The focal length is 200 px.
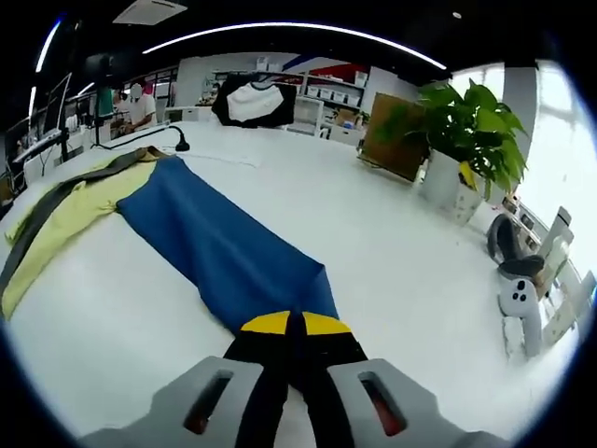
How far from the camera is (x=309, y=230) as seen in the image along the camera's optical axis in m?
0.217

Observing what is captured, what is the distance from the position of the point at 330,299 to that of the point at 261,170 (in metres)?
0.277

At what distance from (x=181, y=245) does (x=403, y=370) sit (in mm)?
206

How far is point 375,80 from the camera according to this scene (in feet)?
11.824

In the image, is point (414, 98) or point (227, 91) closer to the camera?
point (227, 91)

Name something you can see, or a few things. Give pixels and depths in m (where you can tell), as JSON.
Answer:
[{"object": "brown box", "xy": [397, 139], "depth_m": 0.526}, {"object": "potted plant", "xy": [462, 139]}, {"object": "black-and-white shirt", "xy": [254, 101], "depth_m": 0.895}]

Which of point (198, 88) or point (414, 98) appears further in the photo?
point (198, 88)

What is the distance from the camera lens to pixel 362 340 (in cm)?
11.5

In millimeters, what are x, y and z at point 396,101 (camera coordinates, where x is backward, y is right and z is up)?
(-477, 319, 387)

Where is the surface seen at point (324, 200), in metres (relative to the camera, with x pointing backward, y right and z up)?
(-0.289, 0.041, 0.034)

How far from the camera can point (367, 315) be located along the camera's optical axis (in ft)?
0.442

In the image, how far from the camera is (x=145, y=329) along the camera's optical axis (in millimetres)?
87

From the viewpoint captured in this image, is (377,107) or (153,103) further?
(153,103)

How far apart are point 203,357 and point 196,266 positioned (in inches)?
2.82

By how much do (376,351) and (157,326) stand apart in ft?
0.493

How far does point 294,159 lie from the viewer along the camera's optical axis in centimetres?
45.5

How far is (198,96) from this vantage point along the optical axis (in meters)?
4.453

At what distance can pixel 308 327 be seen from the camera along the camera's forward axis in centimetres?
8.8
